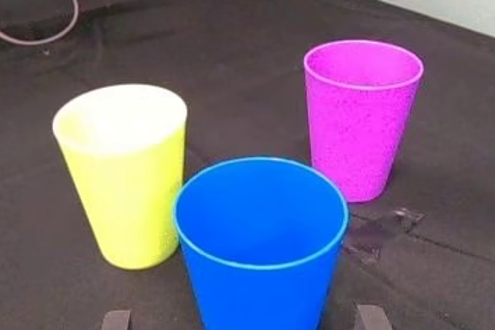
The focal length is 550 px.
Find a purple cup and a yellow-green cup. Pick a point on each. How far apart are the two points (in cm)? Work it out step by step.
Purple cup: pixel (375, 77), depth ~ 33.1 cm
Yellow-green cup: pixel (117, 132), depth ~ 29.3 cm
Difference in the image plane ~ 15.3 cm
Depth difference = 33.1 - 29.3 = 3.8 cm
Straight-line distance = sqrt(difference in the image plane**2 + depth difference**2) = sqrt(15.3**2 + 3.8**2) = 15.8 cm
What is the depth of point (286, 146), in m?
0.384
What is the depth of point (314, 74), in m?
0.292
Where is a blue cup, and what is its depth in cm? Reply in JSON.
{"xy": [261, 220], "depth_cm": 24.1}
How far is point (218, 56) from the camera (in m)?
0.514
